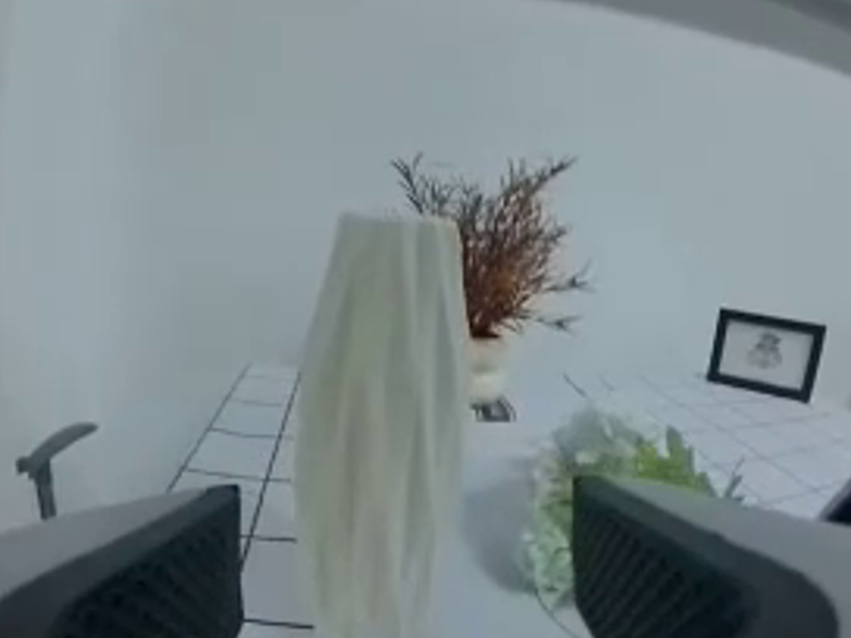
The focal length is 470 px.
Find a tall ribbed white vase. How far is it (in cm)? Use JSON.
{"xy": [380, 411], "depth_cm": 15.9}
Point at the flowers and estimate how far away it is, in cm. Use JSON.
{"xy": [552, 498], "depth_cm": 26.0}
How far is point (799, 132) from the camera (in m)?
0.735
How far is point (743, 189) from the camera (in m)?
0.741
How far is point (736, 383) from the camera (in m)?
0.604
